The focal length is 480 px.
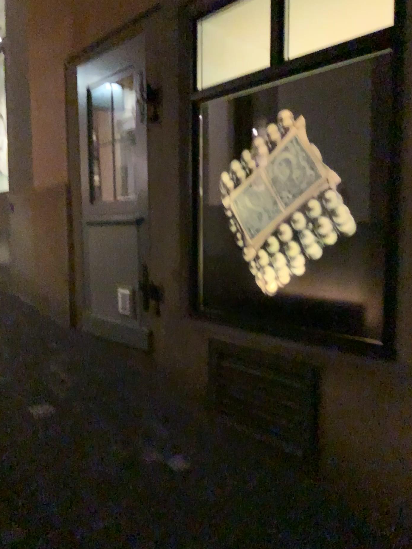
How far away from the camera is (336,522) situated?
182 cm

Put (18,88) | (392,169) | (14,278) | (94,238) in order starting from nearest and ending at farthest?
(392,169) < (94,238) < (18,88) < (14,278)

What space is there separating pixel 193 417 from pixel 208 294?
66cm

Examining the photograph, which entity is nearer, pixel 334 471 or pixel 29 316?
pixel 334 471

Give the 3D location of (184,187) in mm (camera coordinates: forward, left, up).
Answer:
(2615, 120, 481)

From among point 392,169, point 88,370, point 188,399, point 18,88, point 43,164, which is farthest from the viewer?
point 18,88

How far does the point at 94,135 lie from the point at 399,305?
2.49 meters

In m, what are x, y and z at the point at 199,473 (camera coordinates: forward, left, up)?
(2.12, 0.03, -0.88)

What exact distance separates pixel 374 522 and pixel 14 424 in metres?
1.70

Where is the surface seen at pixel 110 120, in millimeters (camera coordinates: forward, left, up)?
(3236, 652, 1054)

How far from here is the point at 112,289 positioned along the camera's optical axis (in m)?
3.27

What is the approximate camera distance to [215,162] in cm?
251

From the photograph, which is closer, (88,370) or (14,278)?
(88,370)

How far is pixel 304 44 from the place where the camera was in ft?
8.72

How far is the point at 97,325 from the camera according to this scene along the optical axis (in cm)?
347

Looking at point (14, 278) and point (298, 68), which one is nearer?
point (298, 68)

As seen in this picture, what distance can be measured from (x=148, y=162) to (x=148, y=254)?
55cm

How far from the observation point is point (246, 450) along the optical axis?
222 centimetres

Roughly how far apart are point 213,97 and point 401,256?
50.4 inches

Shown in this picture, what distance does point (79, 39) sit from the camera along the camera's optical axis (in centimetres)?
338

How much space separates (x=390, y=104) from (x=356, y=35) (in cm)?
108

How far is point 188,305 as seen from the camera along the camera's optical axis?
2.64 metres

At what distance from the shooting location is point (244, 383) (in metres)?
2.27
